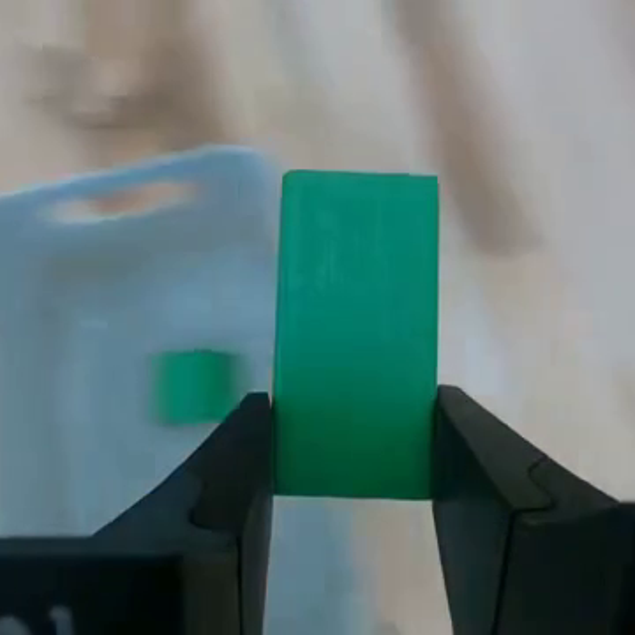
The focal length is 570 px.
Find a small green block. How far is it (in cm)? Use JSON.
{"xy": [194, 373], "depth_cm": 24.4}
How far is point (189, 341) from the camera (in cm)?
26.8
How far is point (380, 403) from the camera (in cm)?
9.6
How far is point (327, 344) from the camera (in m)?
0.098
